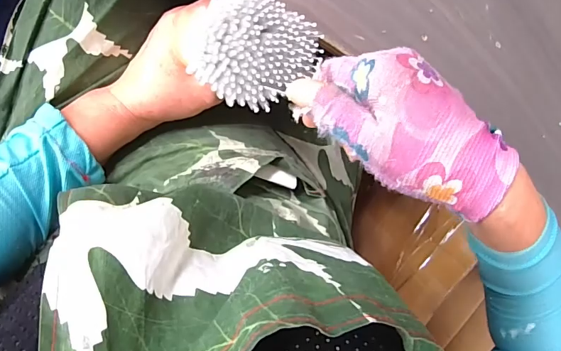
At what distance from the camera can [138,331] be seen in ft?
0.549

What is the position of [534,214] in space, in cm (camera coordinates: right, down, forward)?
(14.4, 1.8, 21.3)

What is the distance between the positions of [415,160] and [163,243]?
0.129 meters

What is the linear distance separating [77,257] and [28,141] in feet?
0.445

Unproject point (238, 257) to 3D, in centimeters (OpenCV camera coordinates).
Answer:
(-2.3, 4.5, 23.8)

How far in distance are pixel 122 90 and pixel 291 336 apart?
0.655ft

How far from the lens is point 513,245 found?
0.218 metres

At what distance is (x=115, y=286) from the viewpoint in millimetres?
165

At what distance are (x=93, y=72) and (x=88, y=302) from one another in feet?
0.702

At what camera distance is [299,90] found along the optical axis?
0.793 ft

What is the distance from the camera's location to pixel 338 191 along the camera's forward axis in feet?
1.345

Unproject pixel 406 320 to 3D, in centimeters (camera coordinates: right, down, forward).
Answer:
(5.1, 5.4, 15.9)

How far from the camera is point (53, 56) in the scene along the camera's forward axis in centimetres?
29.6

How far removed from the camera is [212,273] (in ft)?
0.715

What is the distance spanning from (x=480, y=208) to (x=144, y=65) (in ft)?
0.769

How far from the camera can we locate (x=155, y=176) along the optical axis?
28.3 cm

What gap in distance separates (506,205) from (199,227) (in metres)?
0.167

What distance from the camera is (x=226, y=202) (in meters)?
0.257
